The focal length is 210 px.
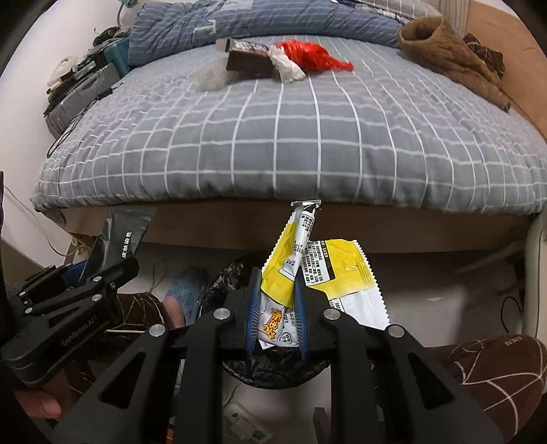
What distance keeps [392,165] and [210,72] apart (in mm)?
351

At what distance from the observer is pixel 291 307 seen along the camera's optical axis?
10.0cm

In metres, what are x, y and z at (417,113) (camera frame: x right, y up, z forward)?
(0.222, 0.176, 0.249)

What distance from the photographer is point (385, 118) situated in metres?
0.230

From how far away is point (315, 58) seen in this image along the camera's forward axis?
0.979ft

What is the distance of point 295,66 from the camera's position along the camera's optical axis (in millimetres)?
295

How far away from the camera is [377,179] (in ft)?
0.731

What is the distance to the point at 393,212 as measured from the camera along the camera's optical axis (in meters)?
0.282

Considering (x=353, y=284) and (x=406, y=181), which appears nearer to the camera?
(x=353, y=284)

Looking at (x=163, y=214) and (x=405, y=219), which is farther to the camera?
(x=163, y=214)

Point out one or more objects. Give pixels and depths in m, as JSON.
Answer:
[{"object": "small white tube", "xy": [306, 222], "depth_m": 0.118}]

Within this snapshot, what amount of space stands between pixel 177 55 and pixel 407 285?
1401mm

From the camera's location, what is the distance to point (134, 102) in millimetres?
358

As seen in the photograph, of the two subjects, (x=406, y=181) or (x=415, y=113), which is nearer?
(x=406, y=181)

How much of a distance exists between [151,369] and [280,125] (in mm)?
246

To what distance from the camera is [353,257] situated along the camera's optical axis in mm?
119

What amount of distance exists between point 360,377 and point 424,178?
25.2cm

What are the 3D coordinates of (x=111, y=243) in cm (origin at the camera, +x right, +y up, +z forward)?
(-15.3, -1.9, 14.8)
